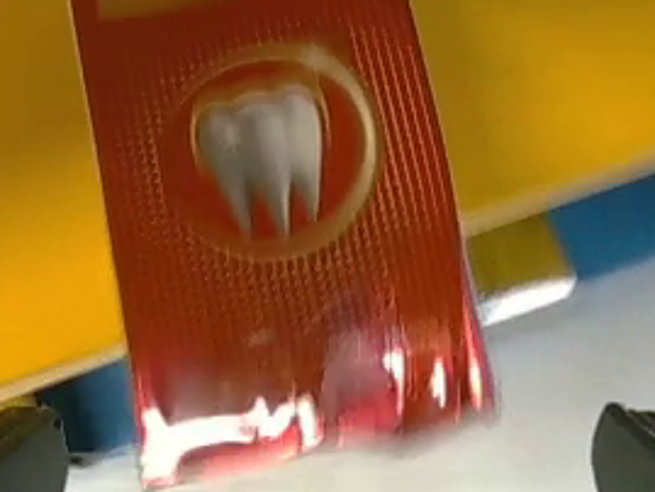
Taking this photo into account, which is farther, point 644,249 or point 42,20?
point 644,249

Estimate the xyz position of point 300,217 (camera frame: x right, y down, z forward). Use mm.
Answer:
(-4, -4, 143)

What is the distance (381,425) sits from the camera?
137mm

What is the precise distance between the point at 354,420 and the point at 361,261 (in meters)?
0.02

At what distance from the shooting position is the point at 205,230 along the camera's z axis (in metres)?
0.14

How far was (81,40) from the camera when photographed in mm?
153

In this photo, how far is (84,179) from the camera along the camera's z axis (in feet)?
0.64

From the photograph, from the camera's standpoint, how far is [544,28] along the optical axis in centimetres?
19.2

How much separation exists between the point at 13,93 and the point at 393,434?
11.6 cm

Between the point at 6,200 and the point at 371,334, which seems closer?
the point at 371,334

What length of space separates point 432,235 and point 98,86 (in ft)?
0.19

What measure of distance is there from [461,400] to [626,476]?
1.08 inches

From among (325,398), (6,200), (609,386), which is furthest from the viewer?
(609,386)

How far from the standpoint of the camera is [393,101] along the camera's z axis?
146 mm

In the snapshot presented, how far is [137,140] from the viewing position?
0.486ft

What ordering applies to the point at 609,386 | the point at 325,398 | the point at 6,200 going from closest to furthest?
the point at 325,398
the point at 6,200
the point at 609,386

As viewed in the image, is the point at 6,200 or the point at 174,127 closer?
the point at 174,127

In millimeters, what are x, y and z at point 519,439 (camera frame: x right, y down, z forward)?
(63, 63, 311)

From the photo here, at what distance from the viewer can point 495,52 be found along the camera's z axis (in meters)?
0.19

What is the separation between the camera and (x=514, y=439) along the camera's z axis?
1.021 ft

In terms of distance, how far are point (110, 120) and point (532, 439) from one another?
0.21 meters

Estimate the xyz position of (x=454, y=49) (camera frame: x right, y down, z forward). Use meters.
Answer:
(0.025, -0.039, 0.193)

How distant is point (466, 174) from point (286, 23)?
0.05m
